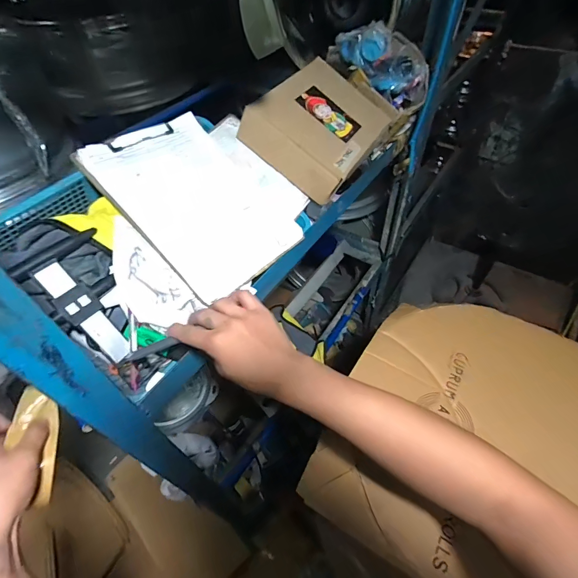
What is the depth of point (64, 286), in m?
0.442
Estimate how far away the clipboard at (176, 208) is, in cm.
54.7
